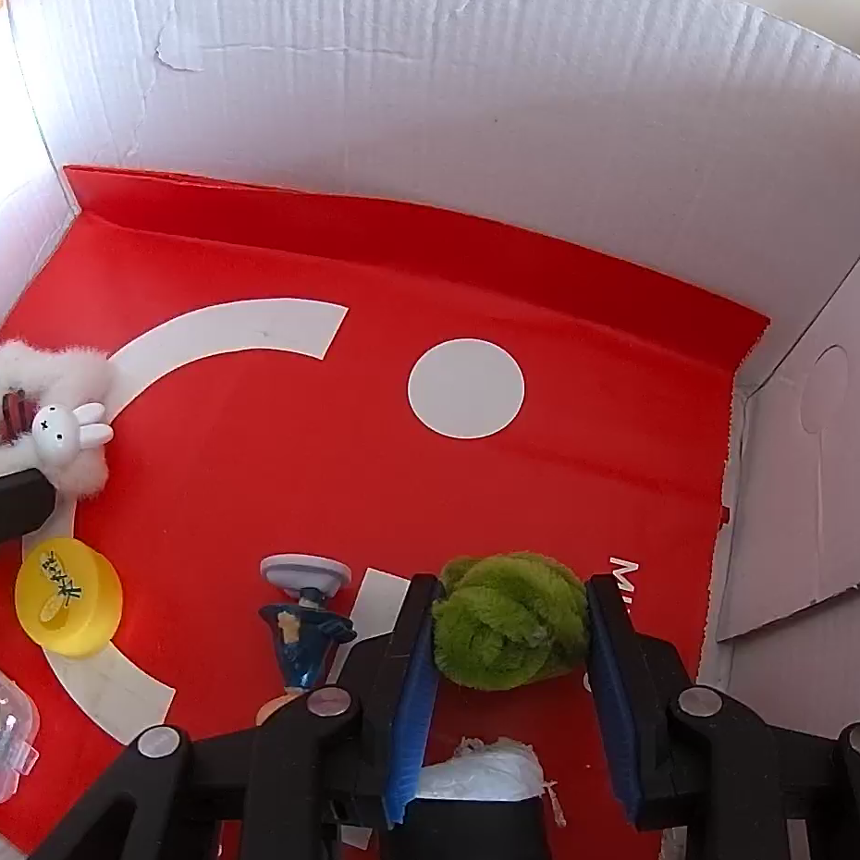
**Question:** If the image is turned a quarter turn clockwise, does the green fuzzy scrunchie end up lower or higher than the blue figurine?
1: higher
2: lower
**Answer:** 2

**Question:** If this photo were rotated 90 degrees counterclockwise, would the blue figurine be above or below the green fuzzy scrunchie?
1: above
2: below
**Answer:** 2

